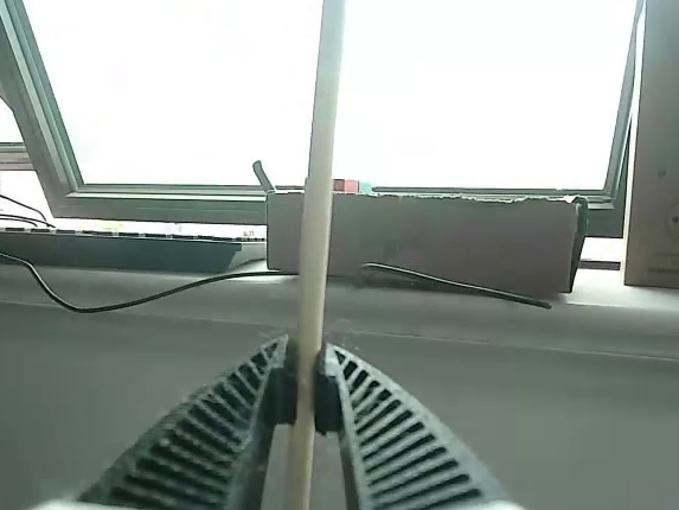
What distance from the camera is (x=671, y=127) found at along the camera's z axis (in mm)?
333

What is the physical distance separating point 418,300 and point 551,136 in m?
0.425

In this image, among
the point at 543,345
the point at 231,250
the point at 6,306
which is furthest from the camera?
the point at 6,306

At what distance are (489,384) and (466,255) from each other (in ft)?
0.279

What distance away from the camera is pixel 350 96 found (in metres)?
0.663

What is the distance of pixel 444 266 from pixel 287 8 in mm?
457

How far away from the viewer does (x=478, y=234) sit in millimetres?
292

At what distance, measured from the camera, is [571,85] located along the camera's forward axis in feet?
1.973

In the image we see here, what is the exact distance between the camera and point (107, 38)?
70.2 centimetres

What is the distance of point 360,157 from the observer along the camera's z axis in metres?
0.700

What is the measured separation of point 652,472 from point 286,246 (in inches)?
9.87

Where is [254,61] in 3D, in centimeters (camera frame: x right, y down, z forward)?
(-10.7, -24.3, 67.1)

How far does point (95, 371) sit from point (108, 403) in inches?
1.01

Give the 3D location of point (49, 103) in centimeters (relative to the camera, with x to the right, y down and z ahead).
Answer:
(-41.4, -21.6, 76.5)

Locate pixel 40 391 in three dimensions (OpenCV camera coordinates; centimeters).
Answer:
(-22.9, 10.5, 41.1)

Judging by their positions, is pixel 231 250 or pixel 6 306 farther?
pixel 6 306

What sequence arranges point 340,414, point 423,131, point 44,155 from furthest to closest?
point 44,155 → point 423,131 → point 340,414

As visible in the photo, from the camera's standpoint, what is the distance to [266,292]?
0.327 metres

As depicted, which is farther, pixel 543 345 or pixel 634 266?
pixel 634 266

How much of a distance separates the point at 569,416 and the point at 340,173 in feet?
1.549

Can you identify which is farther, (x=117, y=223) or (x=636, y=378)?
(x=117, y=223)

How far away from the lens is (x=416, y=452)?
91 mm

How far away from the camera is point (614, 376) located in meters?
0.303
